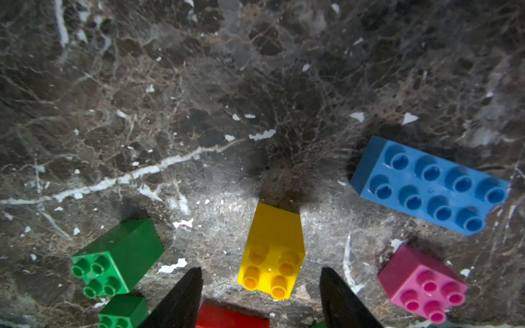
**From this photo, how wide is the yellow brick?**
3.1 cm

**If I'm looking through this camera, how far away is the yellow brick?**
9.9 cm

